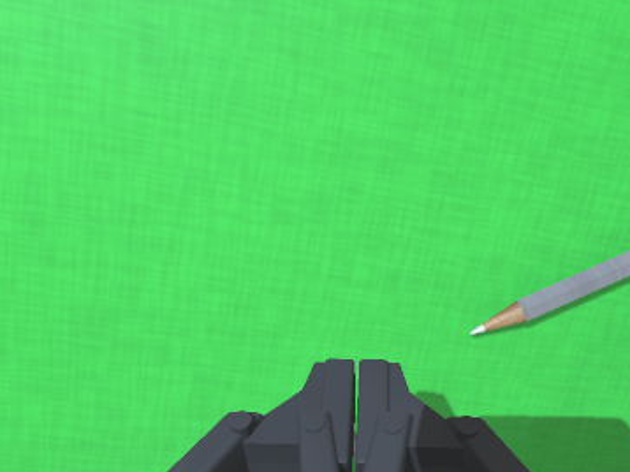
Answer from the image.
[request] For this image, determine the depth of pixel (247, 182). [mm] Digits only.
[reply] 160
[request] Could you estimate how far pixel (358, 196) is from the camera? [mm] Digits only.
[reply] 163
[request] depth of pixel (365, 22)
[mm] Digits only.
[reply] 151
[request] From the camera, how far is pixel (4, 171)? [mm] Digits only.
[reply] 157
